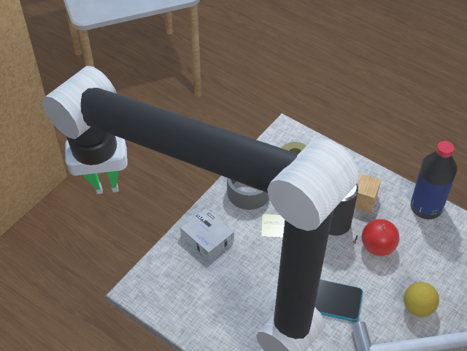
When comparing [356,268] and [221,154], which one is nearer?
[221,154]

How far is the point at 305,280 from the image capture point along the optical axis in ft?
3.448

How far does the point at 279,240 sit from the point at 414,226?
27.4 cm

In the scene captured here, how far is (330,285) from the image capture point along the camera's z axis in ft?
4.743

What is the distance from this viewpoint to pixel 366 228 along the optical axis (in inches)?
57.95

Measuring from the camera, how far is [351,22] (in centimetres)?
318.8

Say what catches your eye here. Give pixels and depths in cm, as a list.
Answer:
- block [367,192]: 153.1 cm
- bottle [434,182]: 146.2 cm

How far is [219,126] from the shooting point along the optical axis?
2823mm

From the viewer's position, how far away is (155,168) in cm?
269.7

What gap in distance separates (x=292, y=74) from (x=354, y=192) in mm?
1612

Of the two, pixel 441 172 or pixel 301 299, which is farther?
pixel 441 172

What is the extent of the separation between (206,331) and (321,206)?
0.585 metres

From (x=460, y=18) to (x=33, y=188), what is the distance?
6.146ft

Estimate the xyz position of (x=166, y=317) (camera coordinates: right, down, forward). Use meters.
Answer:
(-0.124, 0.261, 1.413)

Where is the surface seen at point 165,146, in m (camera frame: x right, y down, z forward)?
(-0.092, -0.039, 1.034)

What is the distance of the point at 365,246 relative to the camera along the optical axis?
1472mm

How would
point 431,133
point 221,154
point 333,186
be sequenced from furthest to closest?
point 431,133
point 221,154
point 333,186

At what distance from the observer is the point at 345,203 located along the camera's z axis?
144.0 centimetres
